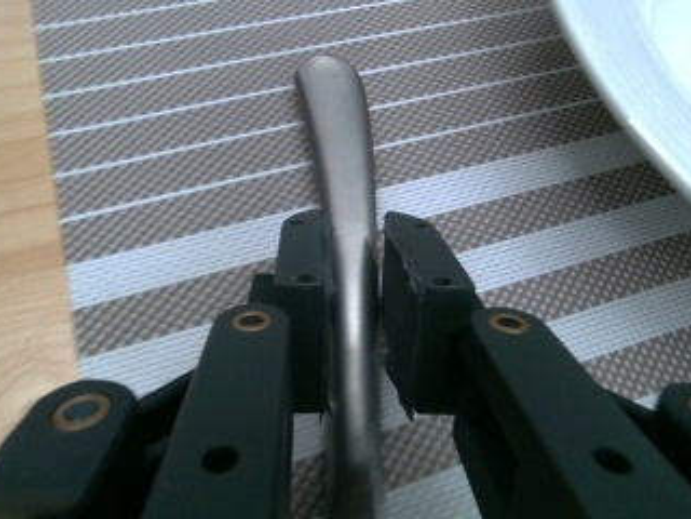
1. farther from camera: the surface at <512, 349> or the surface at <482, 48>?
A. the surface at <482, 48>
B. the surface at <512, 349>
A.
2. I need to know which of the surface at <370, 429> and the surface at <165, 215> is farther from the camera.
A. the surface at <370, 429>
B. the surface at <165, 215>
B.
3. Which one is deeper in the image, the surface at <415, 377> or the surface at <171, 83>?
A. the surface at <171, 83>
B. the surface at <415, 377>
A.
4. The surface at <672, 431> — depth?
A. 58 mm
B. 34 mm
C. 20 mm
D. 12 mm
A.
